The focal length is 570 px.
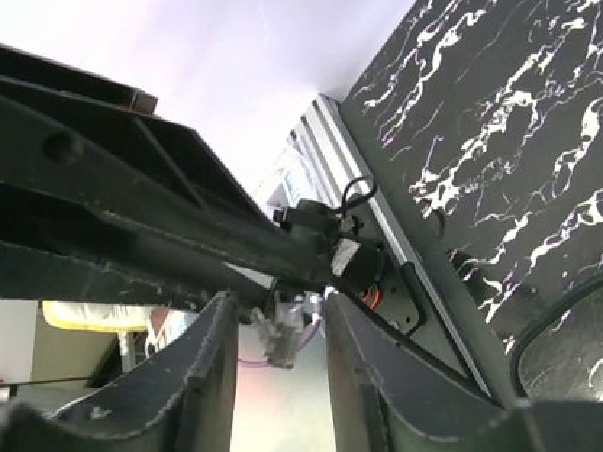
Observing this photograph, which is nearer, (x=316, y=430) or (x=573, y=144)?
(x=573, y=144)

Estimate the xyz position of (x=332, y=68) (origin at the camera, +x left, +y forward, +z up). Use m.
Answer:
(-0.044, 0.812, 0.225)

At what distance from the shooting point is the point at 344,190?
28.59 inches

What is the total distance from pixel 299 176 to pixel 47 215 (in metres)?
0.67

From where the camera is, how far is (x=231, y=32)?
0.74 metres

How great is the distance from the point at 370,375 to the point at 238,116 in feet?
2.54

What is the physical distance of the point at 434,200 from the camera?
1.981ft

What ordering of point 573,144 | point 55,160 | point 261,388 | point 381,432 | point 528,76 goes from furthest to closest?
point 261,388 → point 528,76 → point 573,144 → point 55,160 → point 381,432

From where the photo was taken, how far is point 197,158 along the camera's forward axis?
0.20 metres

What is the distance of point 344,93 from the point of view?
0.81 metres

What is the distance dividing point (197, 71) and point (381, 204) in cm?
31.6

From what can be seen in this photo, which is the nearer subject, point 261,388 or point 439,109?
point 439,109

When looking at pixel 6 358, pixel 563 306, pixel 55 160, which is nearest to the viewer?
pixel 55 160

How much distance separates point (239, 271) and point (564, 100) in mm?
427

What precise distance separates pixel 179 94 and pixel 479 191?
1.437ft

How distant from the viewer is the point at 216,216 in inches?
6.43

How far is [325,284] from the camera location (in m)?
0.17

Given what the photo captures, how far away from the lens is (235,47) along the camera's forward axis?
29.77 inches

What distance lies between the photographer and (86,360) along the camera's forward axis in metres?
2.49

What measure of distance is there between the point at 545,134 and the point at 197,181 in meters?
0.41

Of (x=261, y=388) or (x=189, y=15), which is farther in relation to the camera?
(x=261, y=388)

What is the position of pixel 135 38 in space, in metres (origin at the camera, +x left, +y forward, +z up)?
(0.211, 0.713, 0.238)

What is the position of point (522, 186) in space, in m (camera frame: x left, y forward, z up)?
(-0.200, 0.518, 0.036)
